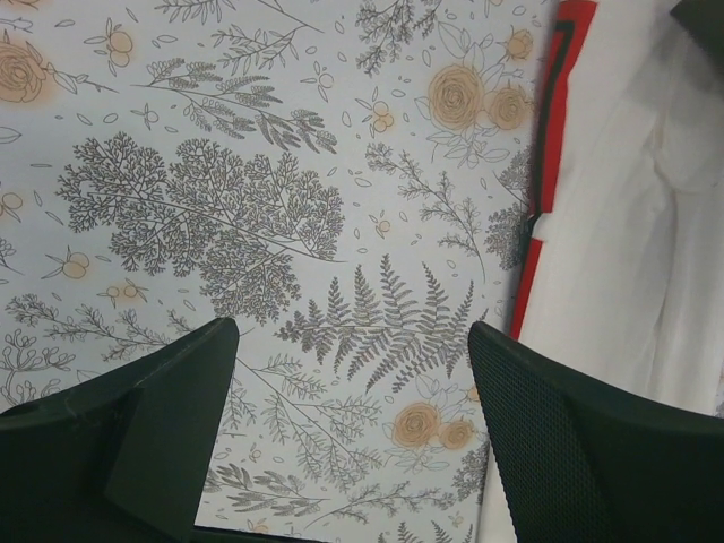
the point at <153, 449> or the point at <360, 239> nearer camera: point at <153, 449>
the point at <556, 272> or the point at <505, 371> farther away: point at <556, 272>
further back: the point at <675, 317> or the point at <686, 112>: point at <675, 317>
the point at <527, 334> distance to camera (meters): 0.346
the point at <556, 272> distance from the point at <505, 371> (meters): 0.261
